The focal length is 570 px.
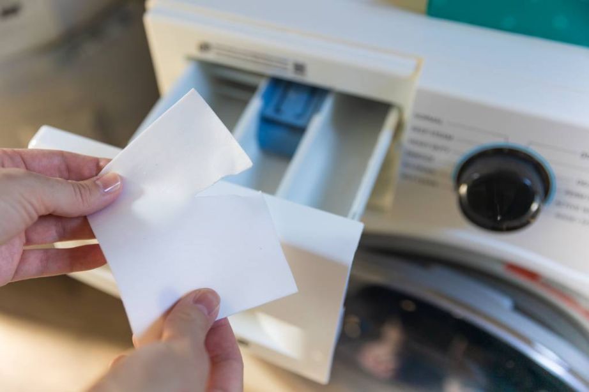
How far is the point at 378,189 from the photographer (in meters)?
0.57

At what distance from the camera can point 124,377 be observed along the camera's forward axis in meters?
0.32

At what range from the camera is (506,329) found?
0.55 meters

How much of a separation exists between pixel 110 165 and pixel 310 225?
14 cm

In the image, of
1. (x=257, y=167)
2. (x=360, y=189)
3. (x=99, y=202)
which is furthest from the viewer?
(x=257, y=167)

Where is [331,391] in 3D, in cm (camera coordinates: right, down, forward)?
(4, 20, 58)

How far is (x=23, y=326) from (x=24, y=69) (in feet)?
0.94

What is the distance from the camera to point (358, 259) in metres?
0.60

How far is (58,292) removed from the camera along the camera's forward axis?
65cm

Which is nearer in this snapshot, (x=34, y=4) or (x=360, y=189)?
(x=360, y=189)

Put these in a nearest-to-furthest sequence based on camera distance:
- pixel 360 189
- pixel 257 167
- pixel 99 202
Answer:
pixel 99 202
pixel 360 189
pixel 257 167

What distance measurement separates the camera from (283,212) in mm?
396

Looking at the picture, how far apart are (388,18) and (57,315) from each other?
1.55 feet

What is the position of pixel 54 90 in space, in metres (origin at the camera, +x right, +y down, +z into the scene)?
(-0.28, -0.13, 0.67)

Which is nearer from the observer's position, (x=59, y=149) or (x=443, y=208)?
(x=59, y=149)

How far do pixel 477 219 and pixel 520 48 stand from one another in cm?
15

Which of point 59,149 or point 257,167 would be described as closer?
point 59,149

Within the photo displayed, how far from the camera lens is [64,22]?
25.7 inches

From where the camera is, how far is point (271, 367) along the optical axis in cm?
60

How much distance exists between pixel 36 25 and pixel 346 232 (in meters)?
0.46

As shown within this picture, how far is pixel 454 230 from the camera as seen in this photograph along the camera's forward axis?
0.54m

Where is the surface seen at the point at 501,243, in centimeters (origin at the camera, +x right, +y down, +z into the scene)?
(19, 4, 52)

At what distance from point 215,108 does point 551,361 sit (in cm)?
41
